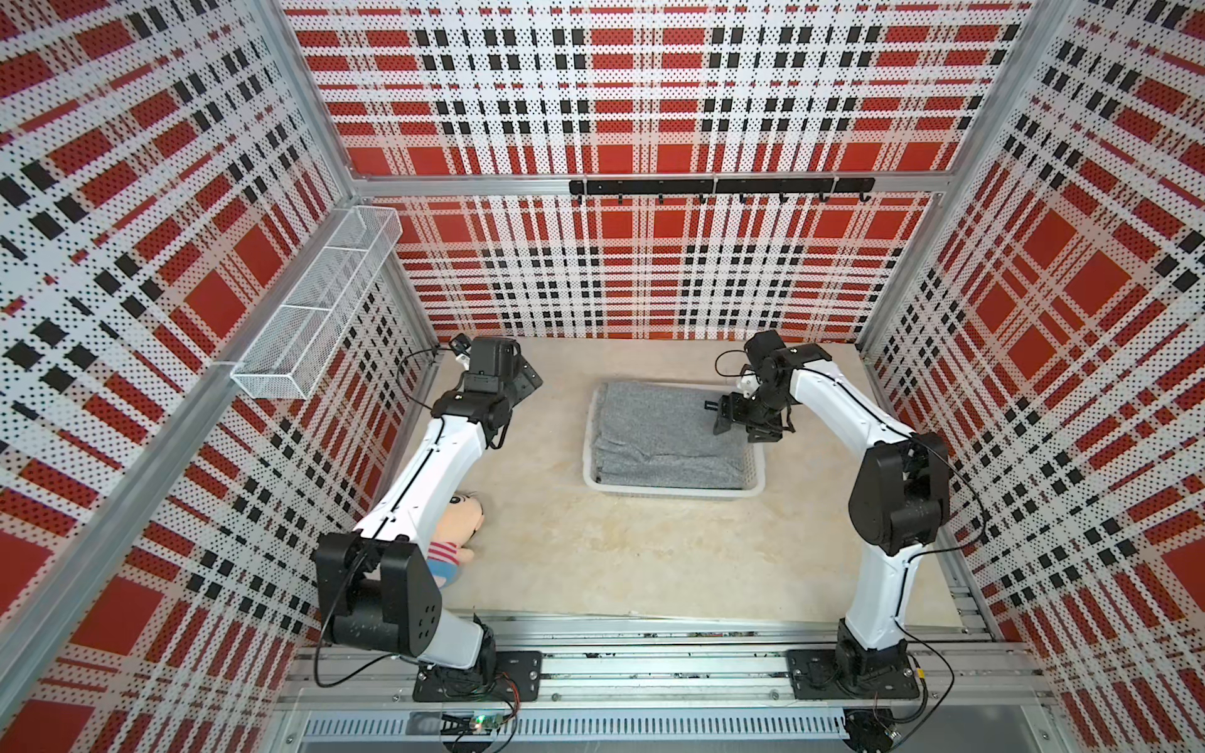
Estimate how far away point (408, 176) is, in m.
0.92
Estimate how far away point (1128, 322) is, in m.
0.62
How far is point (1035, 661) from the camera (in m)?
0.76
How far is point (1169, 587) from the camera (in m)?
0.57
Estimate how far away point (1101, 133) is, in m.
0.65
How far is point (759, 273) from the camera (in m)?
1.13
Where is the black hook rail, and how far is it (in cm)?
(619, 188), 89.8 cm
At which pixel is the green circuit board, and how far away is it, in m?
(479, 723), 0.702 m
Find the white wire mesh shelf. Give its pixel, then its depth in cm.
(289, 357), 70.1 cm
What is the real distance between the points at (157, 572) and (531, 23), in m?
0.92
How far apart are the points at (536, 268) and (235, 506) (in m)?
0.73
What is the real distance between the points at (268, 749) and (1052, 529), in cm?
126.6
